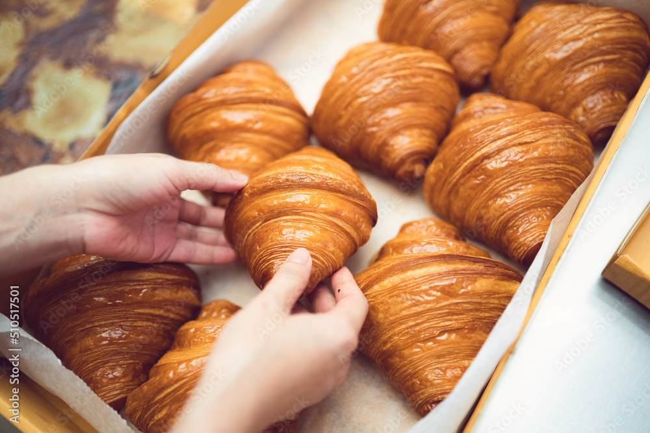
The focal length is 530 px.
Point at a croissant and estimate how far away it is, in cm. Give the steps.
Location: (431, 308)
Endpoints: (409, 401), (450, 226)
Apparent span = √((450 - 409)² + (401 - 226)²) = 180 px
Actual span ≈ 10.0 cm
Distance = focal length × actual span / apparent span = 530 × 10.0 / 180 = 29.4 cm
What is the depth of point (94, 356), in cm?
31.2
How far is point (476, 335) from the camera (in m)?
0.292
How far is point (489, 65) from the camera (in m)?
0.377
